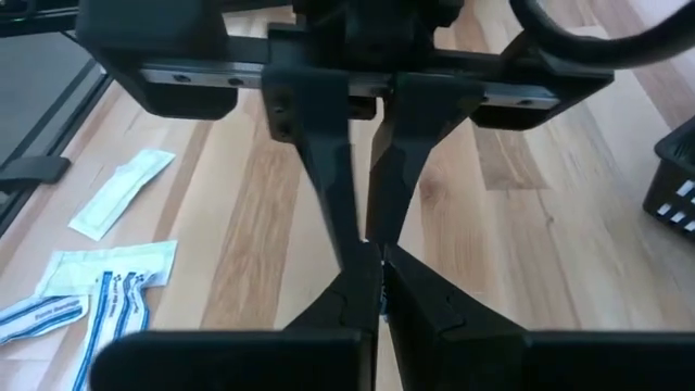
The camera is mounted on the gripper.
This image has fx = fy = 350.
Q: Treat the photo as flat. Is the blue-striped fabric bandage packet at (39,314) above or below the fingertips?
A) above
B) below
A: B)
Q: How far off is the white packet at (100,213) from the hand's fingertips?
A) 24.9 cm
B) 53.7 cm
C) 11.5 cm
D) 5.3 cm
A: A)
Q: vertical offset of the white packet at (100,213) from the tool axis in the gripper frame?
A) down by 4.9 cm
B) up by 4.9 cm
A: A)
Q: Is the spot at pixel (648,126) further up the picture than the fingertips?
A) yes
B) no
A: A)
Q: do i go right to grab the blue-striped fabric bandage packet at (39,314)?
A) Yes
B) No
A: B)
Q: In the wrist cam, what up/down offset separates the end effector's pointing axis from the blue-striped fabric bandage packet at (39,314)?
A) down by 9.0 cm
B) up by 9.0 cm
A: A)
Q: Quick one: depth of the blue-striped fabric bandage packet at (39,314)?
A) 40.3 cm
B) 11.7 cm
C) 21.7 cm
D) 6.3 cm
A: C)
